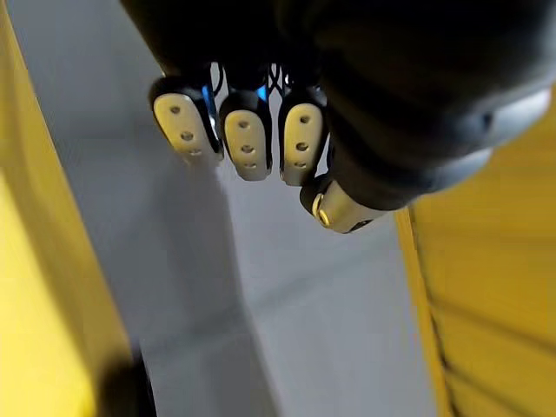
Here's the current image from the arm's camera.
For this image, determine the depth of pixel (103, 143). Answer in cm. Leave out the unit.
62.2
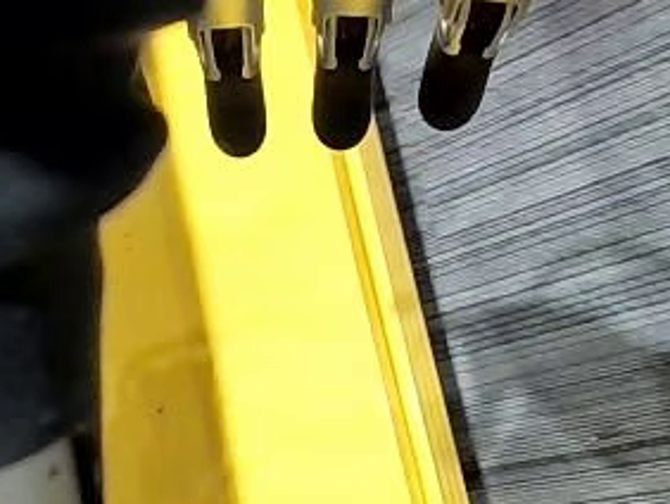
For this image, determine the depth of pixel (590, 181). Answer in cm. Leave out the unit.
58.4
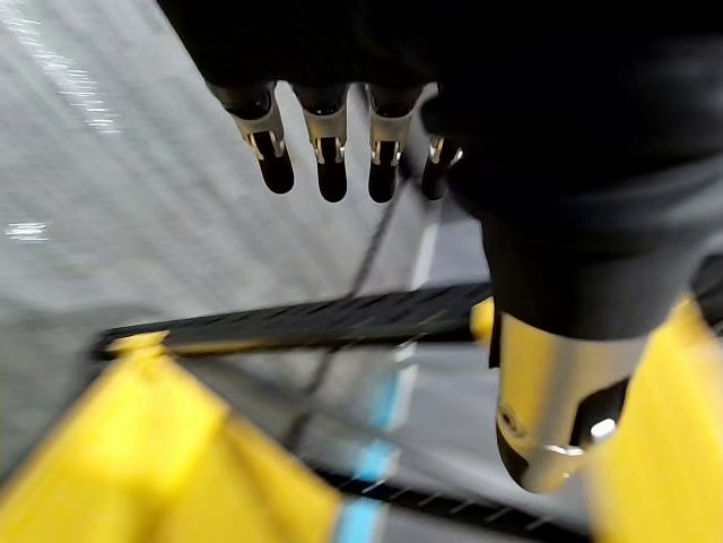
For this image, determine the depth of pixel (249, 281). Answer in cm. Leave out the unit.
82.2
